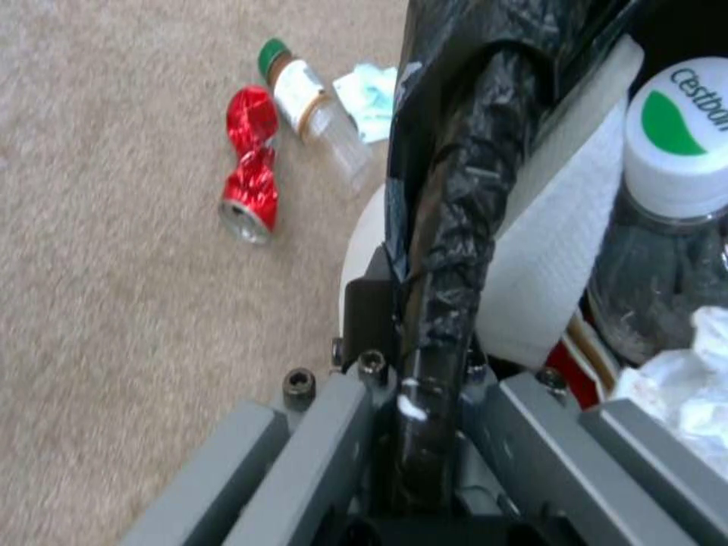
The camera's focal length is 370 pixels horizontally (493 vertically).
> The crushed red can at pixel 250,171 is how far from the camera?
356 millimeters from the camera.
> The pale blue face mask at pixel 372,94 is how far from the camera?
511 millimeters from the camera.
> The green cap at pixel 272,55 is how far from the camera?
435 millimeters from the camera.
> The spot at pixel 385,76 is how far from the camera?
531 millimeters from the camera.
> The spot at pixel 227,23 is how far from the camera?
490 millimeters from the camera.
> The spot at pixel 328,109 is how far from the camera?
422 millimeters from the camera.
